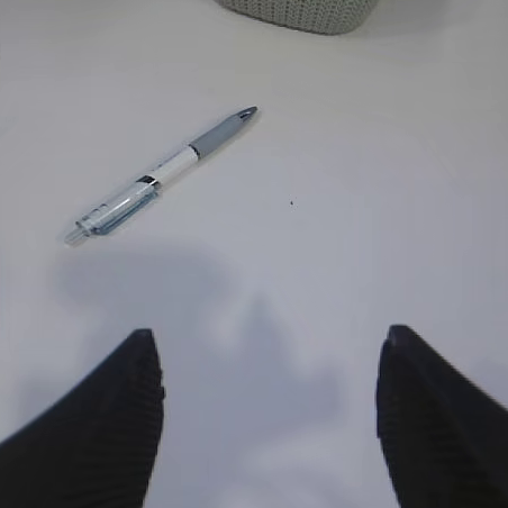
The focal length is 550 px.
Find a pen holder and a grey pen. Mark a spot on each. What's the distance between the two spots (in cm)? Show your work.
Pen holder: pixel (317, 6), depth ≈ 37.9 cm
Grey pen: pixel (111, 214), depth ≈ 32.2 cm
Gap in the image plane ≈ 19.0 cm
Depth gap = 37.9 - 32.2 = 5.7 cm
Total distance = sqrt(gap in the image plane^2 + depth gap^2) = sqrt(19.0^2 + 5.7^2) = 19.8 cm
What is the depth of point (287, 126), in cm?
37.2
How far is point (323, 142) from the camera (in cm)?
36.9
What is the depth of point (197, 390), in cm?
29.2
